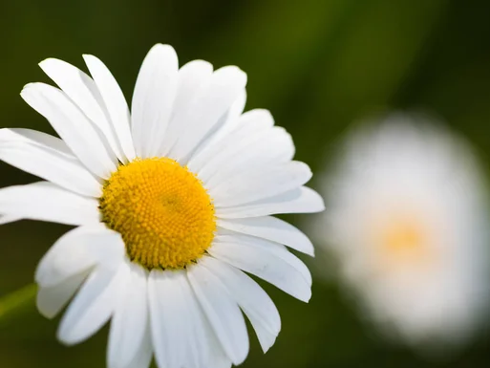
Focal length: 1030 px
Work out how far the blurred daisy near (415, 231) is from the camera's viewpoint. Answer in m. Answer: 0.226m
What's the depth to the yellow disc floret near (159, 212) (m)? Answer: 0.126m
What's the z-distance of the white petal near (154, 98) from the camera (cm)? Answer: 13.1cm
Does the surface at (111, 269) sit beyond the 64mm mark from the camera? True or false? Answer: true
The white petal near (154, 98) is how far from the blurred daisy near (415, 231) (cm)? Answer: 10.7cm
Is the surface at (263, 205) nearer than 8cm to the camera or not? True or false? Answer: false
